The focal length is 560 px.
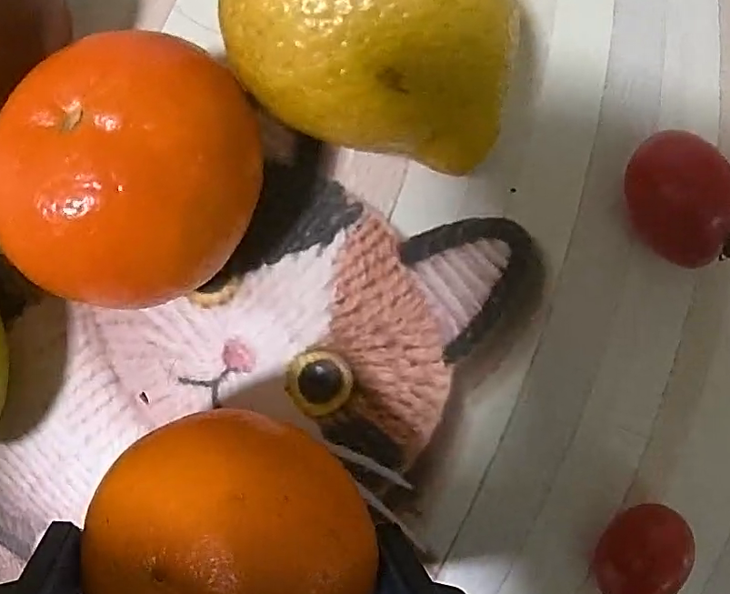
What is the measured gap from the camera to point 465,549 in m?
0.122

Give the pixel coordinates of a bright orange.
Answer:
(228, 560)

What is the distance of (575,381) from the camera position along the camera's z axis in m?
0.126

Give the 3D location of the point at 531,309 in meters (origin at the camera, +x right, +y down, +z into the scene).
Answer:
(0.039, 0.002, 0.129)

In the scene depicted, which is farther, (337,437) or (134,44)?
(337,437)

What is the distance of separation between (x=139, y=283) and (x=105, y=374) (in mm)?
43

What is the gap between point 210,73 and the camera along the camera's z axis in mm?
101

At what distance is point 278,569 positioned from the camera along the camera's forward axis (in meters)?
0.080

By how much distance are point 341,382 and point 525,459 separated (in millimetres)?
47

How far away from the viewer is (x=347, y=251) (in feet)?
0.434

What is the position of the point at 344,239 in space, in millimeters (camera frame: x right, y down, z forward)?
(-5, -13, 133)

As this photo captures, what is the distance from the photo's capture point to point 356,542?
9.0 cm

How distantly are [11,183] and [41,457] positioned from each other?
0.080 m

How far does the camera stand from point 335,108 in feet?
0.324

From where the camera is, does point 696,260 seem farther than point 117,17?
No

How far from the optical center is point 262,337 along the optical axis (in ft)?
0.428

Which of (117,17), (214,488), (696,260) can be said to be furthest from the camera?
(117,17)
